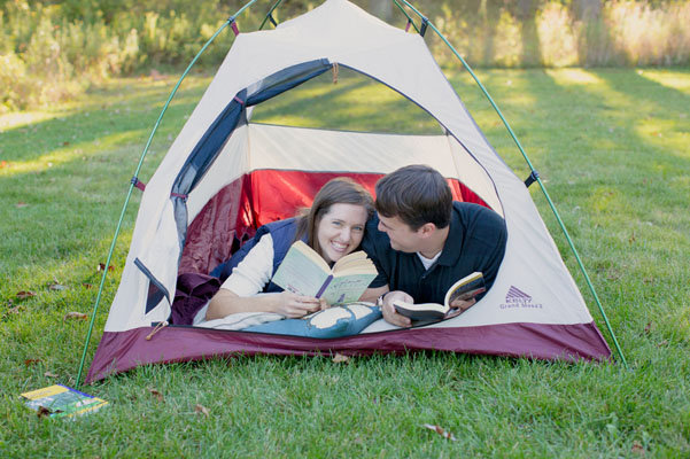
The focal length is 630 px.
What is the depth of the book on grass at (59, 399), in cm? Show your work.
Edge pixels: (20, 395), (107, 405)
True size ≈ 28.7 cm
Apparent size = √((107 - 20)² + (405 - 395)²) = 88 px
Depth = focal length · true size / apparent size = 630 · 28.7 / 88 = 205.5 cm
